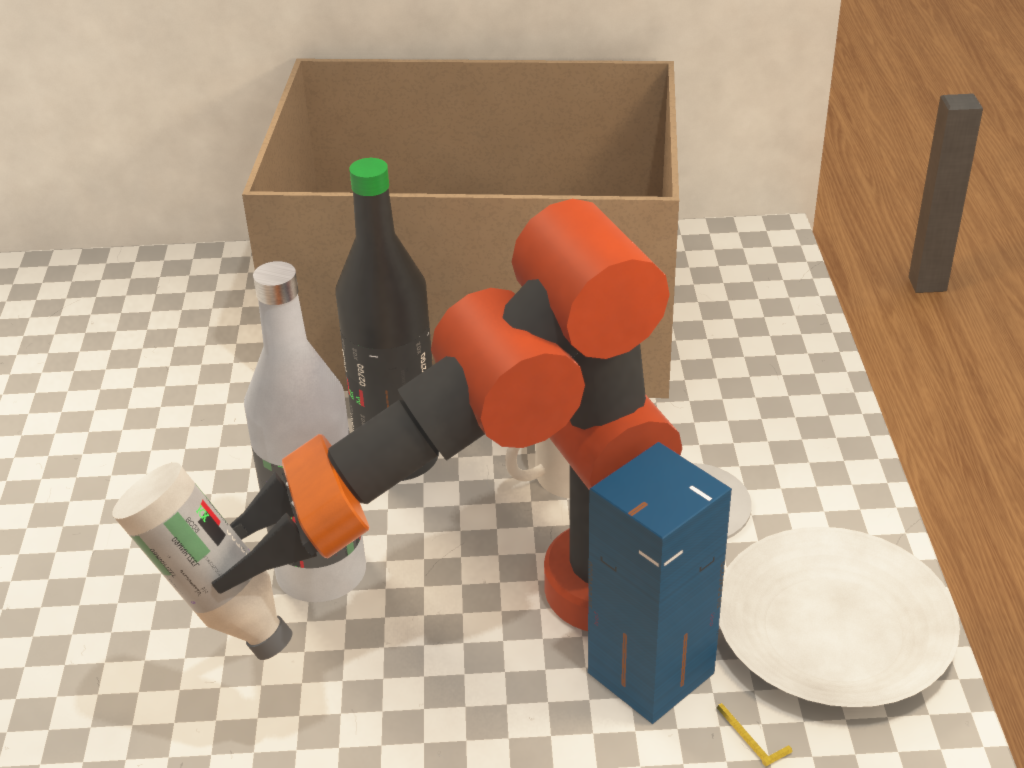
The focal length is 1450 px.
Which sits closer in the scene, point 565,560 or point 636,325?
point 636,325

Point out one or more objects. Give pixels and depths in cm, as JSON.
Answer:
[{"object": "plate", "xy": [838, 617], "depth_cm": 115.7}, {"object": "box", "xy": [655, 579], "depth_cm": 99.0}]

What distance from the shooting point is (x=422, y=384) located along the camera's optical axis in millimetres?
973

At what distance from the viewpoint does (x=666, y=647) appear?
104.1 centimetres

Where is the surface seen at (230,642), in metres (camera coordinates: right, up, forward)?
(-0.225, -0.206, 1.159)

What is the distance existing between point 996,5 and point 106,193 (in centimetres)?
263.8

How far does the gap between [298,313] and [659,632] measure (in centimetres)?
34.3

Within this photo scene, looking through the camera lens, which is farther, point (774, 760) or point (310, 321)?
point (310, 321)

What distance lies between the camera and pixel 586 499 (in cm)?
109.5

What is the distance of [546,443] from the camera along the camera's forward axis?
49.23 inches

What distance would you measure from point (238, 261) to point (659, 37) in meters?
0.509

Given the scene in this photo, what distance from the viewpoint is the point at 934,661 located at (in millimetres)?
1101

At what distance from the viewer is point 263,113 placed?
151.6 cm

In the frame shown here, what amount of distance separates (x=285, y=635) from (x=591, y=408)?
26.6 centimetres

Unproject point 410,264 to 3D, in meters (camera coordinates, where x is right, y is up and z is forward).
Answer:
(-0.083, 0.098, 1.193)

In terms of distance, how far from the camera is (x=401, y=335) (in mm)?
1202

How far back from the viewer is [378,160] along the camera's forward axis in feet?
3.767

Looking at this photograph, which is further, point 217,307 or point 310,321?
point 217,307
